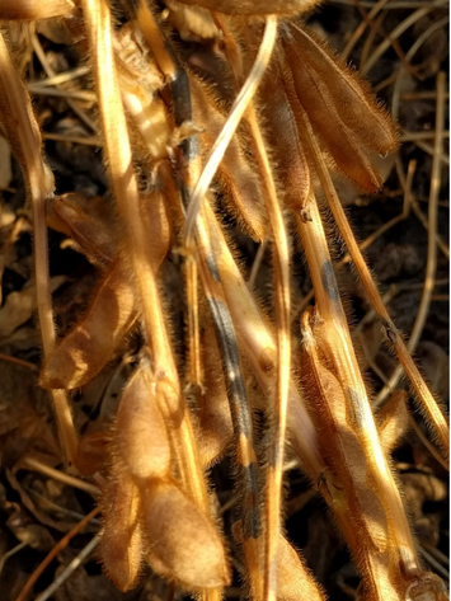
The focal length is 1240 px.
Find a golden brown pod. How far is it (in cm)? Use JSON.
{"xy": [338, 108], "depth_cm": 27.2}
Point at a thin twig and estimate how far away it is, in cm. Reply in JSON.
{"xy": [431, 240], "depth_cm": 37.9}
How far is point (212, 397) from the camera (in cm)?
26.8
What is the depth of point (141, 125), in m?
0.258
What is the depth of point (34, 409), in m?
0.338
